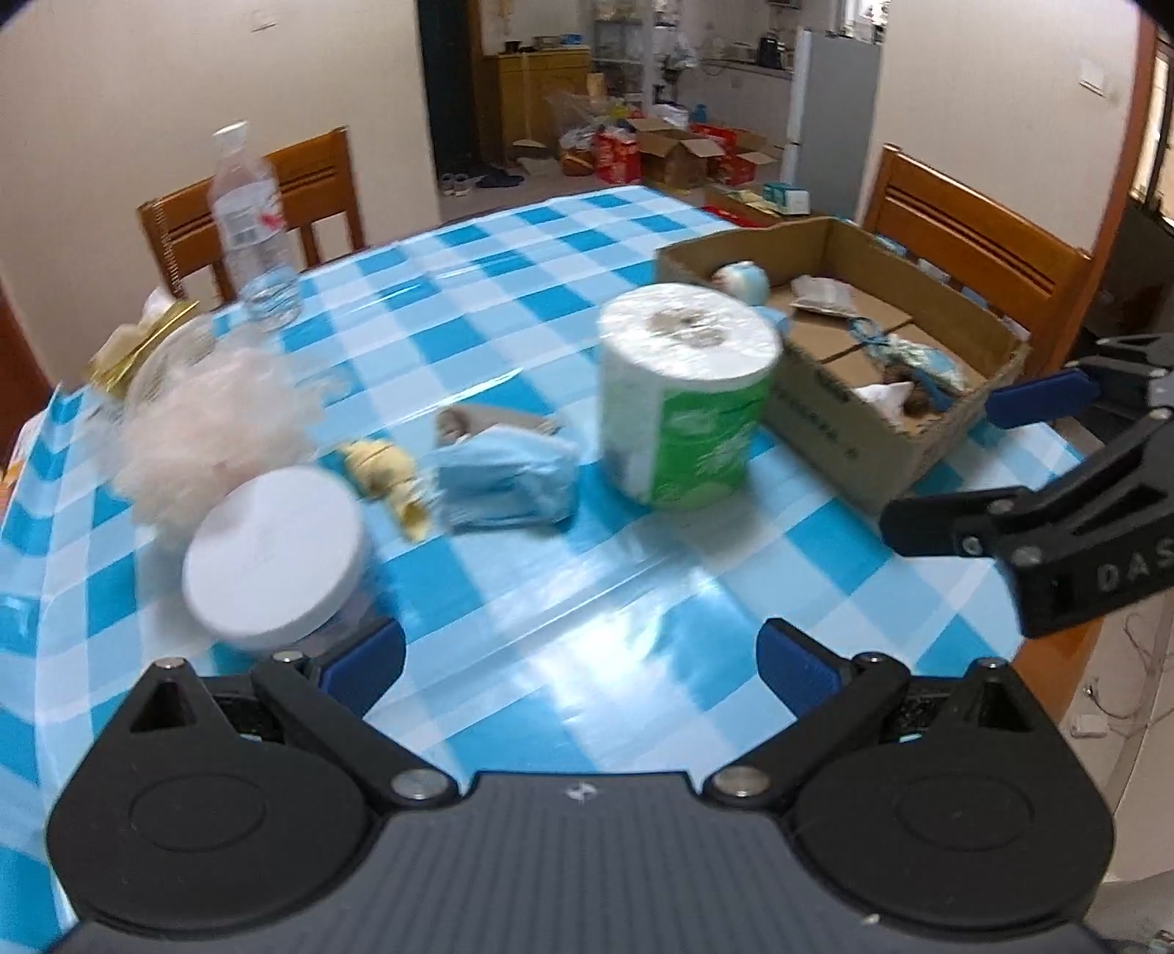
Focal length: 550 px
- From the camera's view, to catch the paper roll before it topples sideways into the white lid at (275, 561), put the support on its left or right side?
A: left
B: right
- A
- If the aim is to nudge the paper roll so it ends up nearer the white lid, should the gripper contact the paper roll on its right or left side from the camera's perspective?
A: left
B: right
- B
